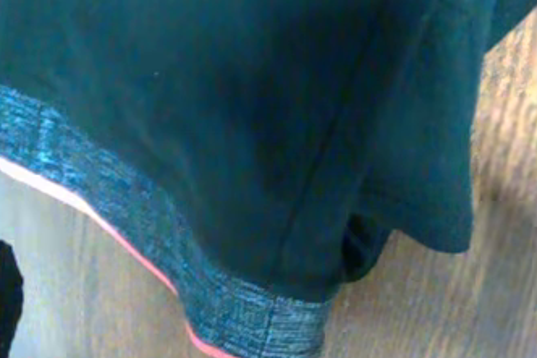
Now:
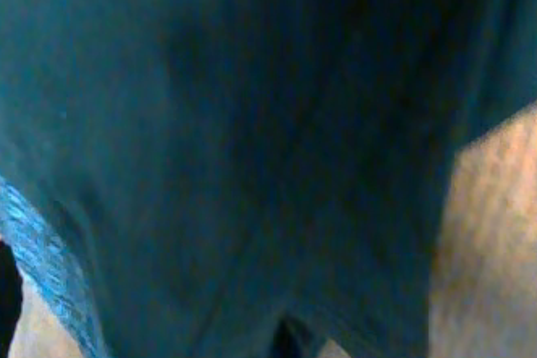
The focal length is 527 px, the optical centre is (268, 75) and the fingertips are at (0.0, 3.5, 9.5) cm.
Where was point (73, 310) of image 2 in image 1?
[163, 246]
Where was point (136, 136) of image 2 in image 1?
[223, 78]
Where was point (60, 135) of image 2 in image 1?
[153, 92]
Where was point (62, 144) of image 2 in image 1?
[155, 100]
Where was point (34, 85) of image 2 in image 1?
[129, 54]
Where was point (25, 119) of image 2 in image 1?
[119, 85]
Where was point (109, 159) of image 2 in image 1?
[200, 97]
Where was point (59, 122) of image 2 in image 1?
[152, 81]
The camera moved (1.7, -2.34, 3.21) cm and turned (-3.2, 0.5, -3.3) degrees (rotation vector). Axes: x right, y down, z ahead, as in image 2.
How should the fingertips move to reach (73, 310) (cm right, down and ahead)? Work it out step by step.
Match in image 1: (163, 246)
Lens distortion: small
Corrected for the turn = (163, 246) rotated by (3.2, -0.5, 3.3) degrees = (151, 208)
Disparity in y = 208 - 310 = -102 px
Pixels from centre = 208 - 75 = 133 px
Depth = (focal length · move down - pixels from centre · move ahead) / disparity = (527 · (-2.34) - 133 · 3.21) / (-102) = (-1233.18 - 426.93) / (-102) = -1660.11 / (-102) = 16.3 cm
Right of the camera = (x - centre x) · depth / focal length = (73 - 268) · 16.3 / 527 = -6.0 cm
Down from the camera = (y - centre y) · depth / focal length = (310 - 75) · 16.3 / 527 = 7.3 cm
From the fingertips = (right, down, depth) - fingertips = (-6.0, 7.3, 16.3) - (0.0, 3.5, 9.5) = (-6.0, 3.8, 6.8) cm
Is that point where the fingertips would close? no
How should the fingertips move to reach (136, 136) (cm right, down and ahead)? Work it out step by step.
Match in image 1: (223, 78)
Lens distortion: small
Corrected for the turn = (223, 78) rotated by (3.2, -0.5, 3.3) degrees = (219, 46)
Disparity in y = 46 - 136 = -90 px
Pixels from centre = 46 - 75 = -29 px
Depth = (focal length · move down - pixels from centre · move ahead) / disparity = (527 · (-2.34) - (-29) · 3.21) / (-90) = (-1233.18 - (-93.09)) / (-90) = -1140.09 / (-90) = 12.7 cm
Right of the camera = (x - centre x) · depth / focal length = (136 - 268) · 12.7 / 527 = -3.2 cm
Down from the camera = (y - centre y) · depth / focal length = (136 - 75) · 12.7 / 527 = 1.5 cm
From the fingertips = (right, down, depth) - fingertips = (-3.2, 1.5, 12.7) - (0.0, 3.5, 9.5) = (-3.2, -2.0, 3.2) cm
Is that point where the fingertips would close? no
